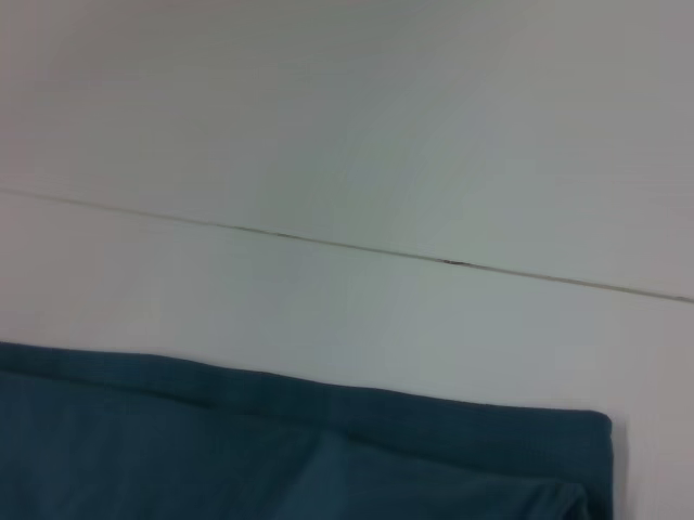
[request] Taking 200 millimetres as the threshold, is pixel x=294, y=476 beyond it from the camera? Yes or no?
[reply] Yes.
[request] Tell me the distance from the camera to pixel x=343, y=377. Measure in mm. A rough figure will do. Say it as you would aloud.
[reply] Three hundred thirty-three millimetres.
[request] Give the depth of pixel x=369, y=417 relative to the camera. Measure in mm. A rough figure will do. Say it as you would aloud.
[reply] Three hundred fifteen millimetres.
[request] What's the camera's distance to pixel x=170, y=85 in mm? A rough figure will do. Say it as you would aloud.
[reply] Five hundred seventy-one millimetres.
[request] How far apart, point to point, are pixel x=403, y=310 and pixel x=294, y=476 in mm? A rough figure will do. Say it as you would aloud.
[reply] One hundred four millimetres.
